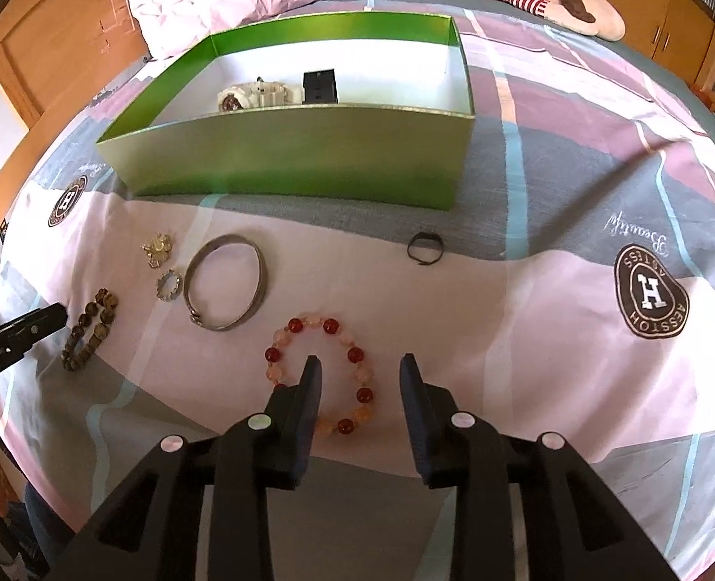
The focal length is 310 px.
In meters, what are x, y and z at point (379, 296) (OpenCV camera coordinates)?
(0.012, 0.003, 0.161)

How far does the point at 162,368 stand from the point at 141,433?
0.045 m

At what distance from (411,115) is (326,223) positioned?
0.085m

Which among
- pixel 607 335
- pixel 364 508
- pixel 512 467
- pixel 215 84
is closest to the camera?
pixel 512 467

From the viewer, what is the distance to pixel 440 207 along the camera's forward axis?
0.180 metres

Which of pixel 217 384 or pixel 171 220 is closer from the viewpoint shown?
pixel 217 384

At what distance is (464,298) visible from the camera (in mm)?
157

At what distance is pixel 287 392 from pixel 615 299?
20.1 centimetres

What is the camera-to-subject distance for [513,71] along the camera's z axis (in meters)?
0.267

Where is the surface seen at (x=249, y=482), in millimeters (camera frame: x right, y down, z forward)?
(-24, 43, 56)

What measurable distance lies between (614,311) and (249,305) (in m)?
0.226

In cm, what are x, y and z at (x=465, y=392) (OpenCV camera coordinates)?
(5.3, 5.0, 13.7)

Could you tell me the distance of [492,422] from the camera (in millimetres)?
129

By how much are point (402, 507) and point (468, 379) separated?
7.1 cm

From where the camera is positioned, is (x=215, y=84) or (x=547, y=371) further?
(x=215, y=84)

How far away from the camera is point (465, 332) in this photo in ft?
0.490

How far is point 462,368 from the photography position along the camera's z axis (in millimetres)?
142

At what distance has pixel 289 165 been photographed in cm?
16.7

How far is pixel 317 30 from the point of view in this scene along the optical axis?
0.751 ft

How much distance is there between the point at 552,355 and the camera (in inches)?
5.47

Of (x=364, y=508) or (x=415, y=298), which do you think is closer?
(x=364, y=508)

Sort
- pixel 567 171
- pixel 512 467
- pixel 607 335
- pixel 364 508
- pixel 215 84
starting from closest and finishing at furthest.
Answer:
pixel 512 467, pixel 364 508, pixel 607 335, pixel 567 171, pixel 215 84
